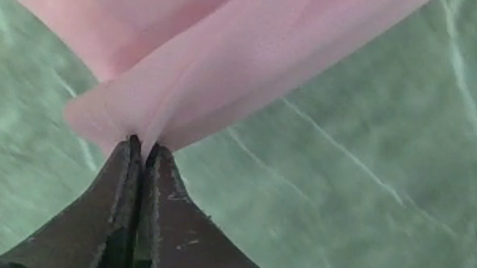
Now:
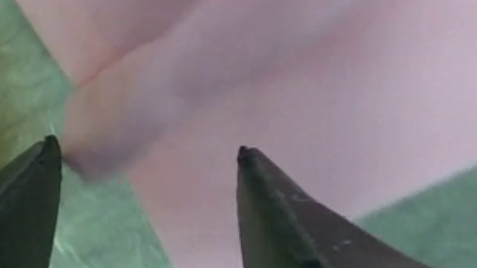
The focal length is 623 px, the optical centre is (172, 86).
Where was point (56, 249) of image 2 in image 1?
out of view
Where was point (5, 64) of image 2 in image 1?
out of view
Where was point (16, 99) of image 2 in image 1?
out of view
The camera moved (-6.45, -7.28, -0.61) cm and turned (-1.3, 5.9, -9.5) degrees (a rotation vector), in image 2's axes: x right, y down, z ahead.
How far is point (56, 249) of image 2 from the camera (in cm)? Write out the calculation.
Match in image 1: out of view, so can't triangulate
Estimated depth ≈ 21.3 cm
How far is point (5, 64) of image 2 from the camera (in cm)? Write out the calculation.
Match in image 1: out of view, so can't triangulate
Estimated depth ≈ 18.5 cm
